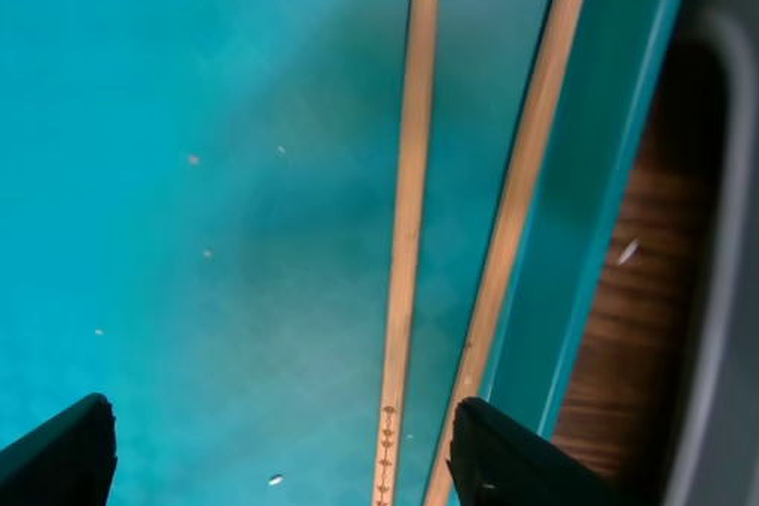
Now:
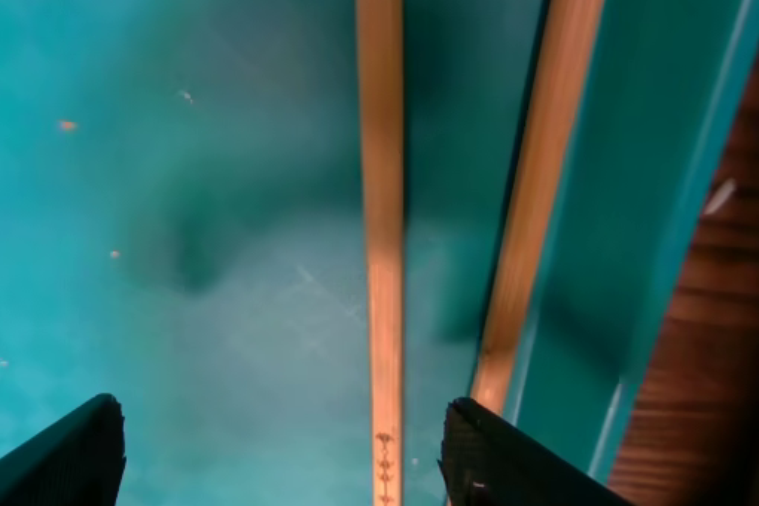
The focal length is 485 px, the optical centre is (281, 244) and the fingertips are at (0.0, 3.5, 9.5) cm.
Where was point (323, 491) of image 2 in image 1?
[335, 460]
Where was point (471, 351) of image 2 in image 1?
[458, 345]
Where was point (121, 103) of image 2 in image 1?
[232, 148]
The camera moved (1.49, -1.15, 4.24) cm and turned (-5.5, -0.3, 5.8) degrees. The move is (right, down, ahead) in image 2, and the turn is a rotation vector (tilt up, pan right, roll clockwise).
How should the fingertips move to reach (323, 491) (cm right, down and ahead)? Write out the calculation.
Match in image 1: (335, 460)
Lens distortion: small
Corrected for the turn = (335, 460) rotated by (5.5, 0.3, -5.8) degrees = (354, 400)
Shift in y = 400 - 491 = -91 px
Pixels from centre = 400 - 244 = 156 px
Depth = (focal length * move down - pixels from centre * move ahead) / shift = (485 * (-1.15) - 156 * 4.24) / (-91) = (-557.75 - 661.44) / (-91) = -1219.19 / (-91) = 13.4 cm
Right of the camera = (x - centre x) * depth / focal length = (323 - 281) * 13.4 / 485 = 1.2 cm
Down from the camera = (y - centre y) * depth / focal length = (491 - 244) * 13.4 / 485 = 6.8 cm
Offset = (right, down, depth) - fingertips = (1.2, 6.8, 13.4) - (0.0, 3.5, 9.5) = (1.2, 3.3, 3.9) cm
Between the fingers? no
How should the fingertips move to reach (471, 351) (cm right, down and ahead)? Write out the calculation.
Match in image 1: (458, 345)
Lens distortion: small
Corrected for the turn = (458, 345) rotated by (5.5, 0.3, -5.8) degrees = (465, 279)
Shift in y = 279 - 351 = -72 px
Pixels from centre = 279 - 244 = 35 px
Depth = (focal length * move down - pixels from centre * move ahead) / shift = (485 * (-1.15) - 35 * 4.24) / (-72) = (-557.75 - 148.4) / (-72) = -706.15 / (-72) = 9.8 cm
Right of the camera = (x - centre x) * depth / focal length = (471 - 281) * 9.8 / 485 = 3.8 cm
Down from the camera = (y - centre y) * depth / focal length = (351 - 244) * 9.8 / 485 = 2.2 cm
Offset = (right, down, depth) - fingertips = (3.8, 2.2, 9.8) - (0.0, 3.5, 9.5) = (3.8, -1.3, 0.3) cm
Between the fingers? maybe
